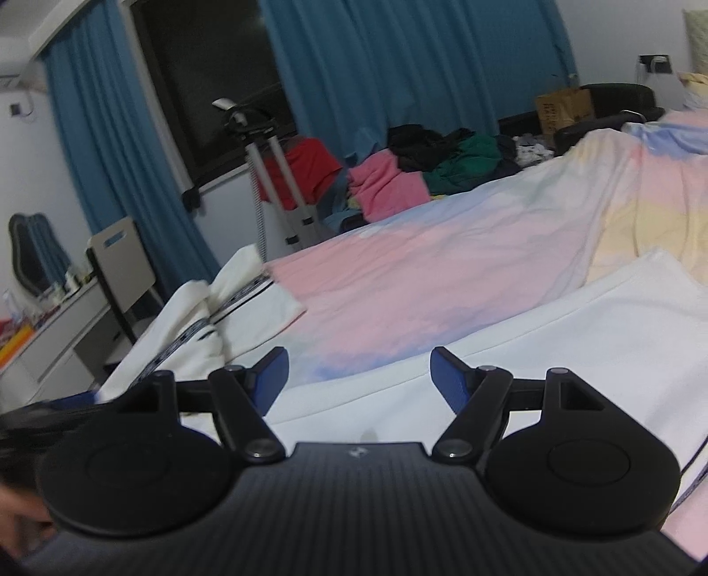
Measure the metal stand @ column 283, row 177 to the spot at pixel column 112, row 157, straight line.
134 cm
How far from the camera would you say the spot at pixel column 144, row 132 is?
152 cm
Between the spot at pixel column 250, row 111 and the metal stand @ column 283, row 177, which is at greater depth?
the metal stand @ column 283, row 177
